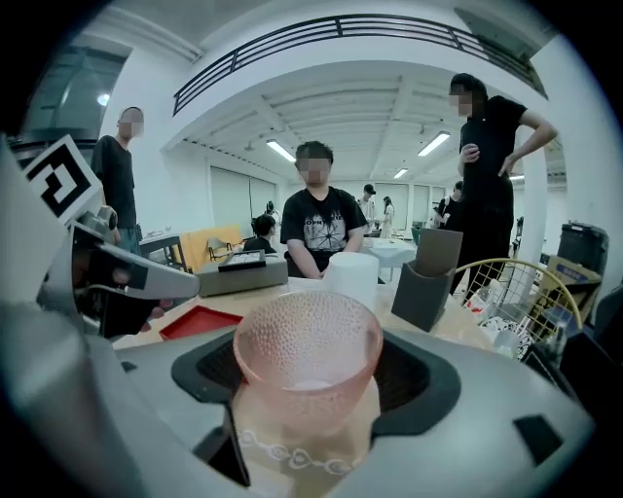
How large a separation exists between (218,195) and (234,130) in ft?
5.158

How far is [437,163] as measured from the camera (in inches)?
127.55

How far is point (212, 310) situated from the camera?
0.247m

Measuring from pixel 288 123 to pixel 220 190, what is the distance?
2213 mm

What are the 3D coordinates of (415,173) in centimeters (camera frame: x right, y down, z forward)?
(383.0, -294.7, 444.8)

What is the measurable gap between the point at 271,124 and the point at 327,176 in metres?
2.432

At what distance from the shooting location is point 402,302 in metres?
0.229

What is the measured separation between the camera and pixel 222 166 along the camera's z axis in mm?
2926

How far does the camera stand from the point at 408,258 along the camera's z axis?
5.307 ft

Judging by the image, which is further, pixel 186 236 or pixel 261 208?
pixel 261 208

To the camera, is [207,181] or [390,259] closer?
[390,259]

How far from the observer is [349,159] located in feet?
13.122

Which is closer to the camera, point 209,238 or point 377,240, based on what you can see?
point 377,240

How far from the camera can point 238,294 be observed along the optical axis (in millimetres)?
338

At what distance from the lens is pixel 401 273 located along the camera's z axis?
0.774ft

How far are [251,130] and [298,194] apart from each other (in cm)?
262.0

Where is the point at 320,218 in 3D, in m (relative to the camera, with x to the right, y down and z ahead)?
(0.045, -0.185, 0.785)

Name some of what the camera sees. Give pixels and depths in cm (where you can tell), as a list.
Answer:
- tray (199,320): 22.8 cm
- pink dimpled glass cup (307,361)
